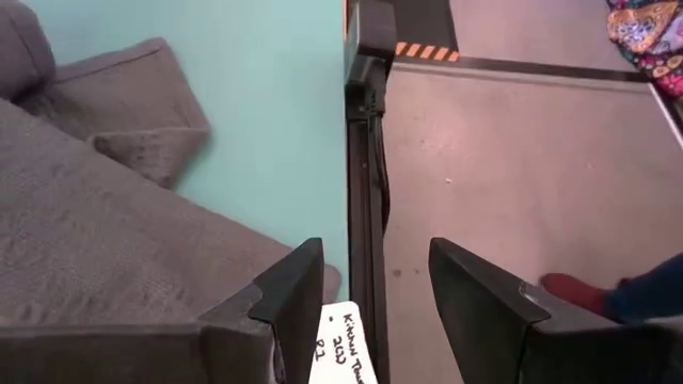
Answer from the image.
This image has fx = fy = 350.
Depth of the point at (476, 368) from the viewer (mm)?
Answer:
76 mm.
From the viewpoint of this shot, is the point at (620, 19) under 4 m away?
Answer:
Yes.
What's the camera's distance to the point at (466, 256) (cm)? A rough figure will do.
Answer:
9 cm.
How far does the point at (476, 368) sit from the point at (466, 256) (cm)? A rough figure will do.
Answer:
3 cm.
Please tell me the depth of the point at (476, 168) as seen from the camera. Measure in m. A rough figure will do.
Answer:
1.27 m.
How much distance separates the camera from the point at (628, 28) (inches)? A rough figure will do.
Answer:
76 in.
